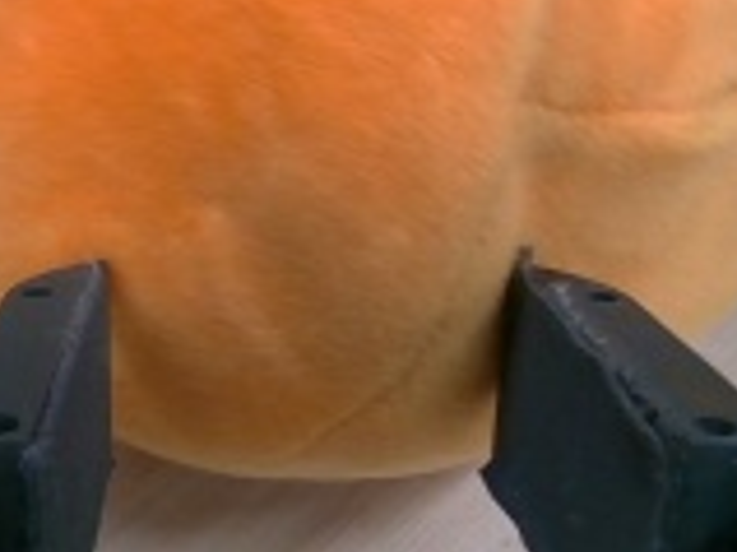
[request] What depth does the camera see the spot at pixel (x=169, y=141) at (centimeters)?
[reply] about 11.6 cm
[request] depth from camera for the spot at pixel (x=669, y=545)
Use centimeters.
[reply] about 7.8 cm
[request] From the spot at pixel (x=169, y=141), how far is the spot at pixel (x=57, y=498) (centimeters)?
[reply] about 5.2 cm
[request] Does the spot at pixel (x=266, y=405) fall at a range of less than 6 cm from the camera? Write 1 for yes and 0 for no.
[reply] 0
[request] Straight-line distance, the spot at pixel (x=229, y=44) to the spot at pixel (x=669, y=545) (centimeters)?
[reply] about 6.8 cm
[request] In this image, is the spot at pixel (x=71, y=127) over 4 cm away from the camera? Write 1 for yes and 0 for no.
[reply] 1
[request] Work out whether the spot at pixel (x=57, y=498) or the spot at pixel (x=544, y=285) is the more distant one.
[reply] the spot at pixel (x=544, y=285)
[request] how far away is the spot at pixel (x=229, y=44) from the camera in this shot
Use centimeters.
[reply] about 11.1 cm
